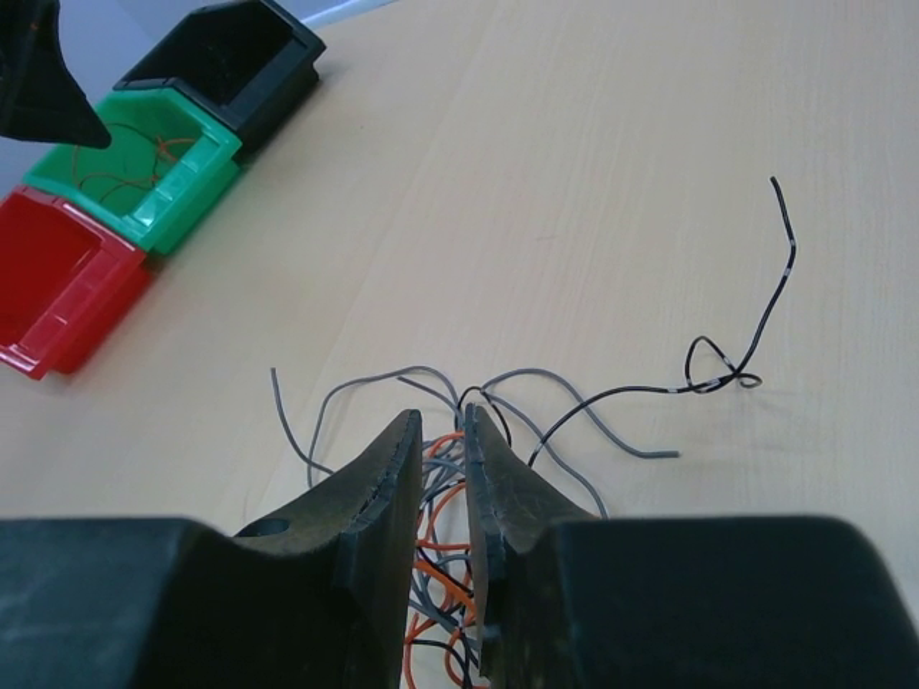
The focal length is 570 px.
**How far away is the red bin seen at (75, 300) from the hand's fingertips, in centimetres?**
~39.2 centimeters

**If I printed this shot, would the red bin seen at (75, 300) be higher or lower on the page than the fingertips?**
higher

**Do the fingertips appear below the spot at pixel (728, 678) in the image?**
no

